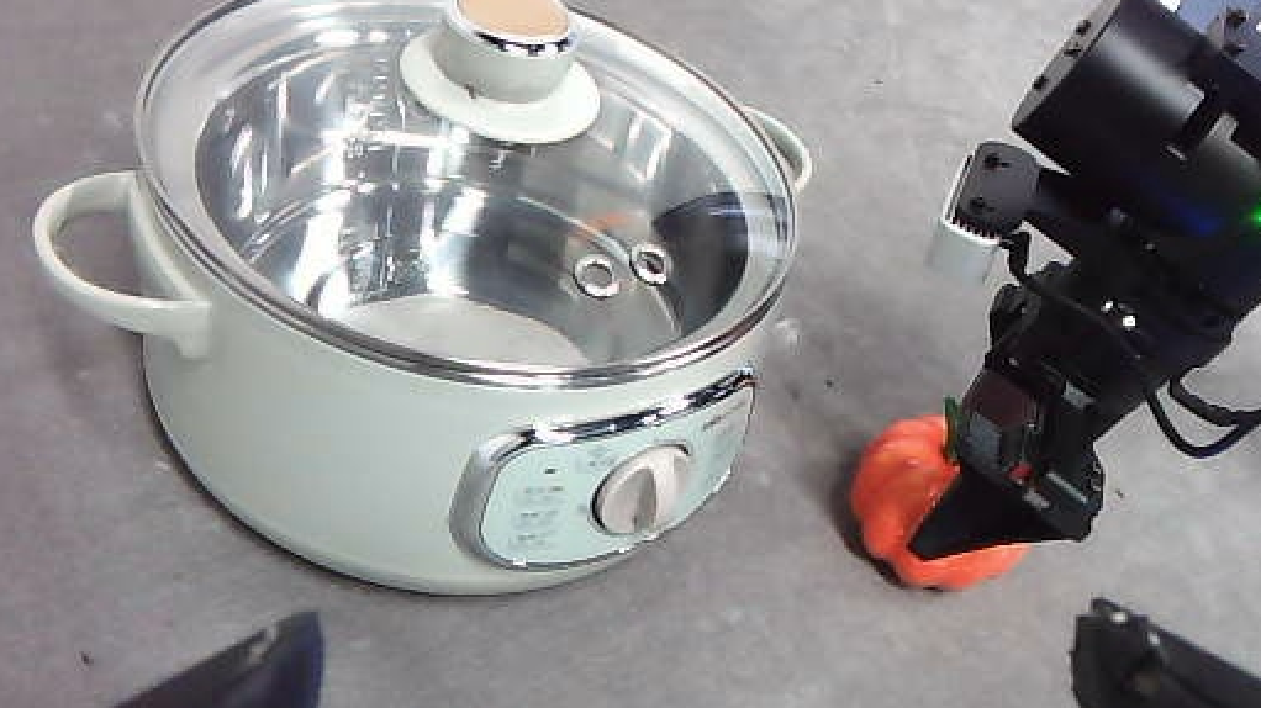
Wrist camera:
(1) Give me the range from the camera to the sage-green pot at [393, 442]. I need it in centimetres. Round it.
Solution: 36 centimetres.
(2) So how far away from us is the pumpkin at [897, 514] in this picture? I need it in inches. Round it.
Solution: 19 inches.
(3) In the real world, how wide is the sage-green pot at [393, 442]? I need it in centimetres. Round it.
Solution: 24 centimetres.
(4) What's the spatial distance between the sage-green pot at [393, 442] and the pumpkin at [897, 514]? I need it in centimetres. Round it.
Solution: 23 centimetres.
